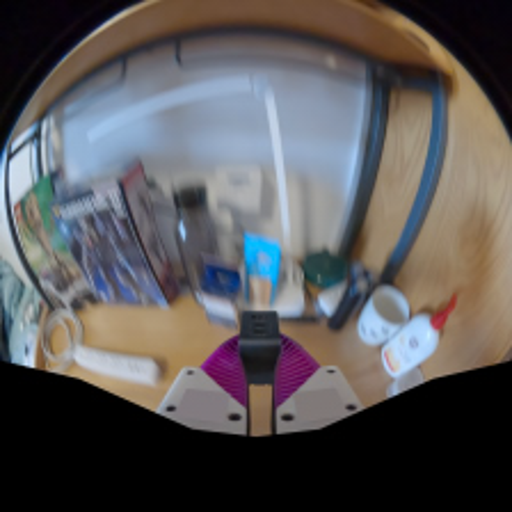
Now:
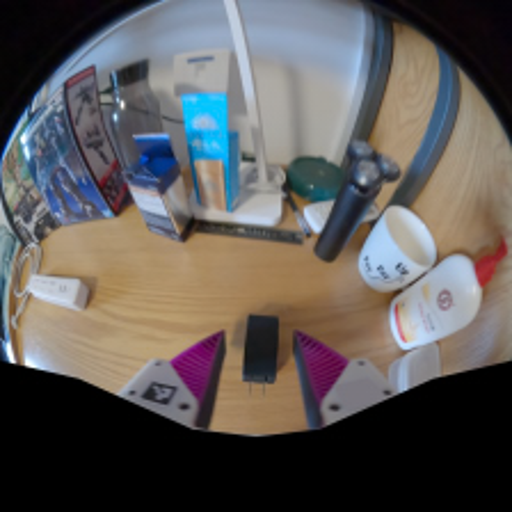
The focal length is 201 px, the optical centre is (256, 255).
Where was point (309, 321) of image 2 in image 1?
hidden
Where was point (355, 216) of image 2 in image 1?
[354, 306]
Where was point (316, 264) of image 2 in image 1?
[329, 334]
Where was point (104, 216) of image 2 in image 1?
[159, 306]
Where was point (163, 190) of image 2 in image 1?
[233, 301]
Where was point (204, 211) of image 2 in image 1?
[251, 305]
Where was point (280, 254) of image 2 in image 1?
[305, 332]
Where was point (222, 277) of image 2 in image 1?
hidden
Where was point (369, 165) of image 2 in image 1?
[362, 282]
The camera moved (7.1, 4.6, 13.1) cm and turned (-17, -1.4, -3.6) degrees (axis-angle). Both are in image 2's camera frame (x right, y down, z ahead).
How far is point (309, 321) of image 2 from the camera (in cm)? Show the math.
In image 1: hidden, so can't triangulate
Estimated depth ≈ 22.3 cm
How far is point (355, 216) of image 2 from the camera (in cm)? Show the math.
In image 1: (354, 306)
Lens distortion: too large to triangulate
Estimated depth ≈ 19.0 cm
